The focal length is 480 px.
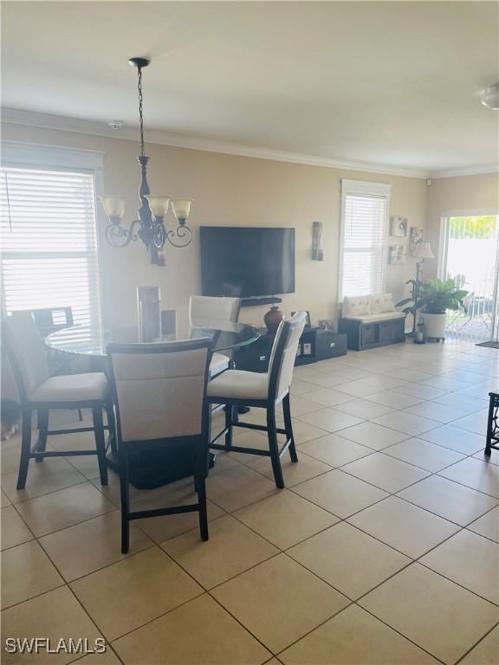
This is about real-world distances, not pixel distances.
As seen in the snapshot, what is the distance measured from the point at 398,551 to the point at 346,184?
209 inches

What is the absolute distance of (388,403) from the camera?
4.45m

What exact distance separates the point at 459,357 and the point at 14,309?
5.24 metres

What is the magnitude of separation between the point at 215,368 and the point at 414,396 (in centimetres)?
232

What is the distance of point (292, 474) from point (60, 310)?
248 cm

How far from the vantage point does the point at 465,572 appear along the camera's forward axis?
213 cm

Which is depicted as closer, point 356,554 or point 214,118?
point 356,554

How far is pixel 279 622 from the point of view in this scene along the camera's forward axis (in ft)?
6.12

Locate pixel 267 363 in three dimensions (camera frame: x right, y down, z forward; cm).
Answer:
(20, 34, 532)

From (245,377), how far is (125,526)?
3.84 ft

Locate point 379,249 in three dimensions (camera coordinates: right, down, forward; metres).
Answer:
(1.97, -1.25, 7.29)

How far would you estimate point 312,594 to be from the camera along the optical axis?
2.00 m

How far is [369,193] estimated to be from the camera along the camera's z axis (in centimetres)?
691

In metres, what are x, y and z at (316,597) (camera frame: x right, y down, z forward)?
(0.28, 1.09, 1.98)

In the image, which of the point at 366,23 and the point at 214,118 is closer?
the point at 366,23

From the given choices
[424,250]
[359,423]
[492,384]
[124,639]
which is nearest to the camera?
[124,639]

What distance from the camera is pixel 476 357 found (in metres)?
6.25

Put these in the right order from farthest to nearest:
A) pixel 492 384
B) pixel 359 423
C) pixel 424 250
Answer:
1. pixel 424 250
2. pixel 492 384
3. pixel 359 423

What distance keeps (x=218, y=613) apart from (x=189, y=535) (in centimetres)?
55

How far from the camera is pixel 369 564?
86.1 inches

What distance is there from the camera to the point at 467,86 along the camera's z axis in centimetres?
331

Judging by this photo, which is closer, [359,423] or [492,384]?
[359,423]

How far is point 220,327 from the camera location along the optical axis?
3820 mm
